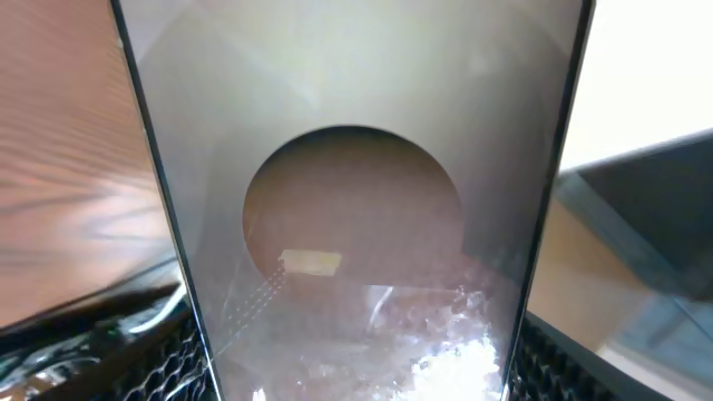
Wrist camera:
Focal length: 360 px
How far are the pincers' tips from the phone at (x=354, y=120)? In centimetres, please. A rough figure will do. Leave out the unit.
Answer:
6
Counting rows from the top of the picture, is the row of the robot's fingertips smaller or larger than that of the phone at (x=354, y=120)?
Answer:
larger
